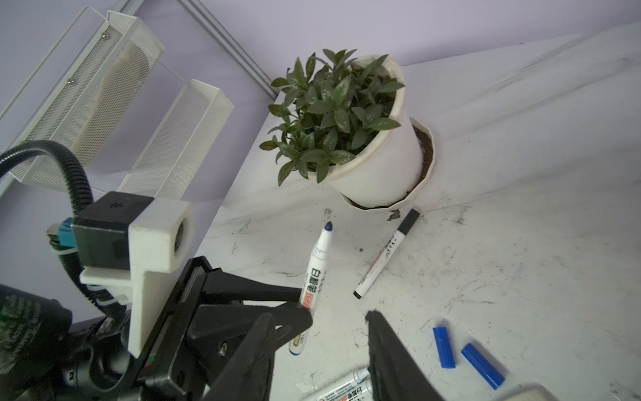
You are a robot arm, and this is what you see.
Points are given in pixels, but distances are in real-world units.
Quick check: how far is the point at (73, 223) from the point at (356, 242)?
My estimate is 31.3 centimeters.

Could you estimate how far the point at (344, 23) is from the camera?
The depth is 42.7 centimeters.

Check whether the distance from the camera to the point at (167, 188) is below 80 centimeters. (Y/N)
Y

